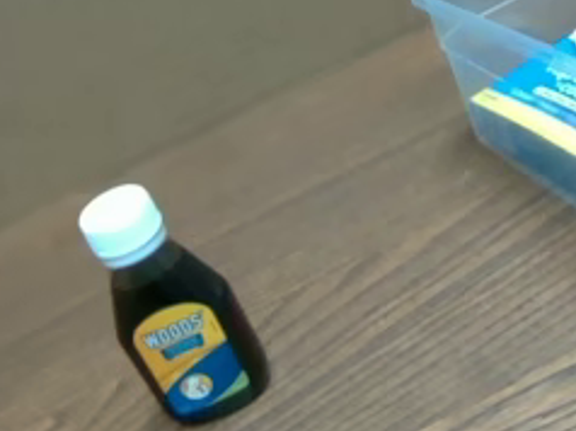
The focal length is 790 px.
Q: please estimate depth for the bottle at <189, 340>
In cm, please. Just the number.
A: 32.6
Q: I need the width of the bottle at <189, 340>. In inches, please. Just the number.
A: 1.9
